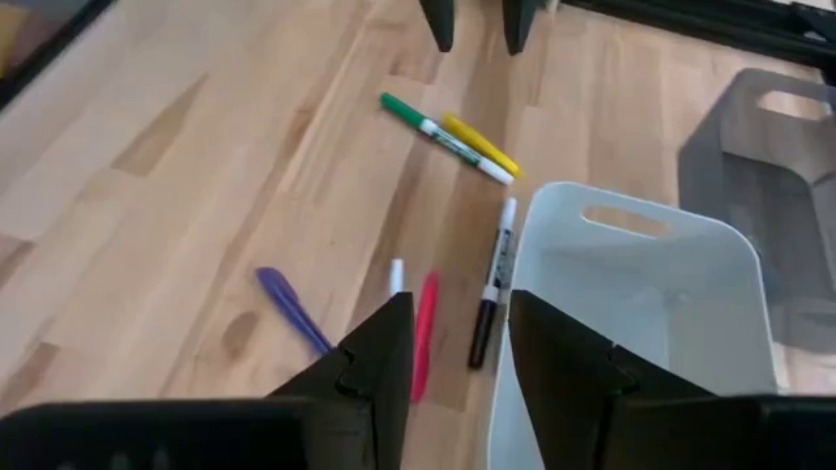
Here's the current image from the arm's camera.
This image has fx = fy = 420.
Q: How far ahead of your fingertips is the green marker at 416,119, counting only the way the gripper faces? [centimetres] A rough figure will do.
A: About 27 centimetres.
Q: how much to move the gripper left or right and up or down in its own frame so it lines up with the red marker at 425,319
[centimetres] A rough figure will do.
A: Left by 1 centimetre, down by 9 centimetres.
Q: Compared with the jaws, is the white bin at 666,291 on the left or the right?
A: Right.
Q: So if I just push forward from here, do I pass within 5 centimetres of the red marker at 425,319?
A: No.
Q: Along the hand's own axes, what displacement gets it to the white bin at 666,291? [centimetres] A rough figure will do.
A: Move the gripper 16 centimetres to the right, 9 centimetres down and 18 centimetres forward.
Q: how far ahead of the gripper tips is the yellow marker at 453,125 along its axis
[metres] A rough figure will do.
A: About 0.27 metres.
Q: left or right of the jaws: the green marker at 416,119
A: Left.
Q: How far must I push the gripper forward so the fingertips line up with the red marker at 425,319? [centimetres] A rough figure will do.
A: About 15 centimetres.
